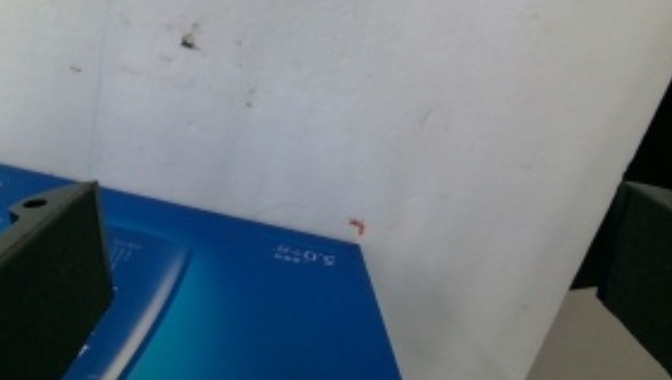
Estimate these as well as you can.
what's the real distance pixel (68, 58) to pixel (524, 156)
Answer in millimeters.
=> 249
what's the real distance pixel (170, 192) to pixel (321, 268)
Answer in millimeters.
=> 93
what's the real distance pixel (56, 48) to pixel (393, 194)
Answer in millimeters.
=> 191
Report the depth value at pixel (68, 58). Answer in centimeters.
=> 24.9
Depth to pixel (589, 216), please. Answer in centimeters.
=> 31.9
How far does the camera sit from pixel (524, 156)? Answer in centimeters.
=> 30.0
